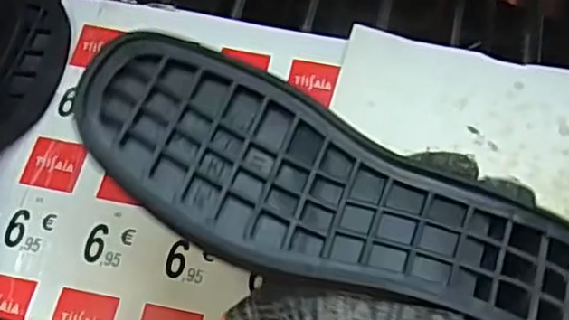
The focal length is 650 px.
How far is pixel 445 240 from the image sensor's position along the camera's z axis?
1.000 ft

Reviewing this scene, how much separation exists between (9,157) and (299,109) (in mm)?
240

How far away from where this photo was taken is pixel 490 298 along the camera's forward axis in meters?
0.291

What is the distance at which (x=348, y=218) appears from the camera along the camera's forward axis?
1.047 ft

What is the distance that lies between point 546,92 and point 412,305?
0.901 feet

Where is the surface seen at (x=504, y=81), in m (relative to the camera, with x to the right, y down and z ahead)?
(0.169, -0.060, 0.502)

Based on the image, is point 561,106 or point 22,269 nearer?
point 22,269

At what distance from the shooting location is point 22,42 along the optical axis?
0.498 metres

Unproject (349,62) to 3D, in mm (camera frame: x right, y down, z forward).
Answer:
(50, -74, 504)

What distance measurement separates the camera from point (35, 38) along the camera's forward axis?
50.5cm

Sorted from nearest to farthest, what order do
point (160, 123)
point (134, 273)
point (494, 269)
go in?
point (494, 269)
point (160, 123)
point (134, 273)

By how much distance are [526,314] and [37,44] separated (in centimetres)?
39.9

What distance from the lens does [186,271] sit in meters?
0.426

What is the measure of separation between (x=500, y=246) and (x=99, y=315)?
0.830 feet

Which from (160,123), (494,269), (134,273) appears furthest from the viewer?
(134,273)

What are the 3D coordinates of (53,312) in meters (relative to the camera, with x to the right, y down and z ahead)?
(-0.148, 0.098, 0.414)

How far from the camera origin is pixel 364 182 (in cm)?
32.8

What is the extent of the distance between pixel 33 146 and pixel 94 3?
0.130m

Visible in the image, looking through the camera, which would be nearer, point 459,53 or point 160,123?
point 160,123

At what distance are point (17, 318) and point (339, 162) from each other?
23.7cm

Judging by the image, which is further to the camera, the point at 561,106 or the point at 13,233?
the point at 561,106

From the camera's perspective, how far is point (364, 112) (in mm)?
483

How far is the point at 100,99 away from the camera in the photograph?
32.1 centimetres
